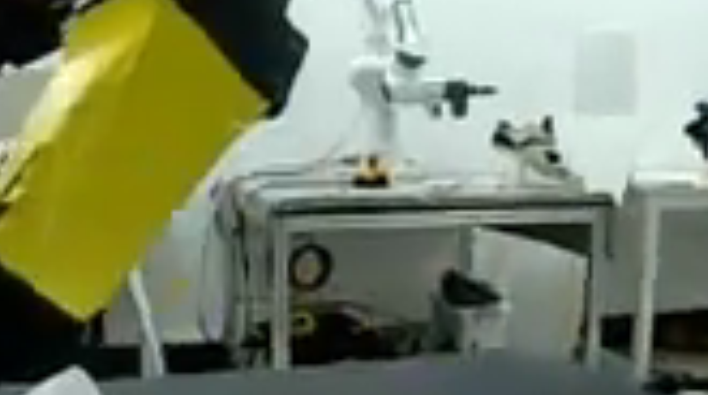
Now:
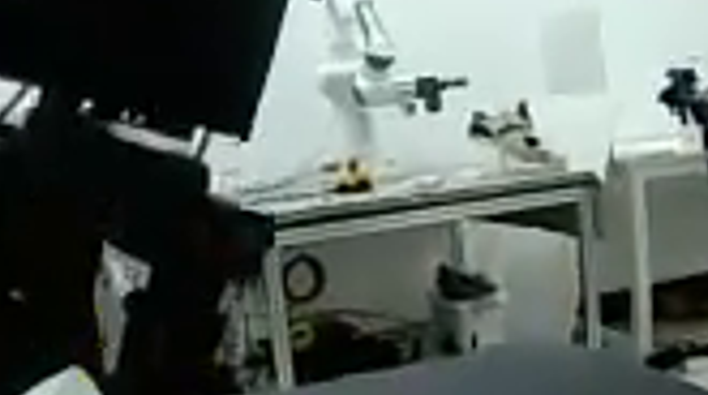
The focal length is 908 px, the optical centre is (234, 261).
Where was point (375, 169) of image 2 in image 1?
[394, 166]
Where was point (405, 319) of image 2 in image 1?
[406, 319]
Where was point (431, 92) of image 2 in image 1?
[458, 96]
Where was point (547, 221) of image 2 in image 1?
[558, 237]
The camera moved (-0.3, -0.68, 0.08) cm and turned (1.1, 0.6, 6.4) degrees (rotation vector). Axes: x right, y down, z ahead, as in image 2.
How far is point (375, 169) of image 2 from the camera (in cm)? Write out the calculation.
Match in image 1: (394, 166)
Lens distortion: small
Without the rotation = (394, 166) rotated by (-1.1, -0.6, -6.4) degrees = (373, 167)
Shift in x = 373 − 375 = -2 px, too small to triangulate
Depth ≈ 277.2 cm
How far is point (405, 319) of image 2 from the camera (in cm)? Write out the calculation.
Match in image 1: (406, 319)
Lens distortion: small
Without the rotation = (406, 319) rotated by (-1.1, -0.6, -6.4) degrees = (403, 317)
Shift in x = 403 − 405 = -2 px, too small to triangulate
Depth ≈ 325.2 cm
